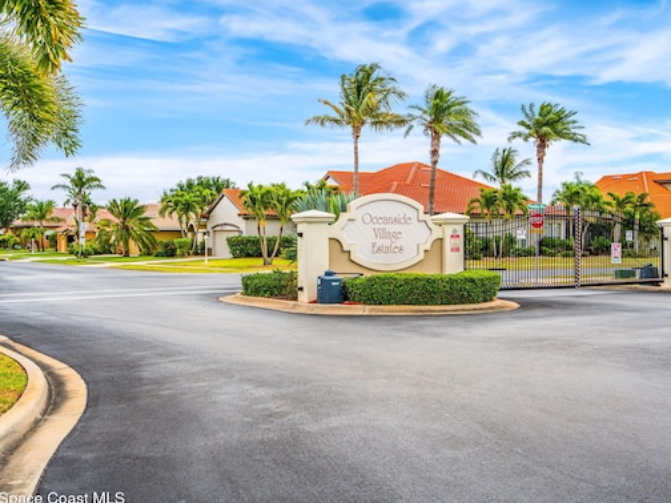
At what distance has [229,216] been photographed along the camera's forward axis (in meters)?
57.2

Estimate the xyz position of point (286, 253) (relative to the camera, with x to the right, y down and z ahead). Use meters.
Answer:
(-1.51, 0.06, 21.36)

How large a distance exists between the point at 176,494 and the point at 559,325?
34.2 feet

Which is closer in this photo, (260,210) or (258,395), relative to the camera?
(258,395)

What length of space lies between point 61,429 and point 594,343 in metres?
8.27

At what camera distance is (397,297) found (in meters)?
16.8

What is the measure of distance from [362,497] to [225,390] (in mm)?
3635

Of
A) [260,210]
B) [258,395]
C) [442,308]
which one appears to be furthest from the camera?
[260,210]

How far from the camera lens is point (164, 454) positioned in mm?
5741

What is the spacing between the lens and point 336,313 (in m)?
16.3

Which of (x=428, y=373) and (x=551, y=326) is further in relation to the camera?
(x=551, y=326)

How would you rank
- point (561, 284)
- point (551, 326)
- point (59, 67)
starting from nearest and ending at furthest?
point (59, 67) < point (551, 326) < point (561, 284)

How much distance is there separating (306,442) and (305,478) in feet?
2.83

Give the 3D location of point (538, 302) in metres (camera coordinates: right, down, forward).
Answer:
(5.60, 1.41, 18.55)

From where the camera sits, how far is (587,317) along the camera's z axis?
49.2 feet

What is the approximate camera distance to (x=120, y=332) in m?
13.2

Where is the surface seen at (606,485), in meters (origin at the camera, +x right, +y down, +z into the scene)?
(1.96, 1.69, 4.86)

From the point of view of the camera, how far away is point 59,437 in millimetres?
6401

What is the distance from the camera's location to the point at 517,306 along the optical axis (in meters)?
17.4

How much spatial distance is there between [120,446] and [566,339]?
26.7 feet

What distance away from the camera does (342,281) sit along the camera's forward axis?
1772cm

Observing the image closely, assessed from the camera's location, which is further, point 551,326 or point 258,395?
point 551,326

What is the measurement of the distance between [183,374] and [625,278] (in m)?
21.4
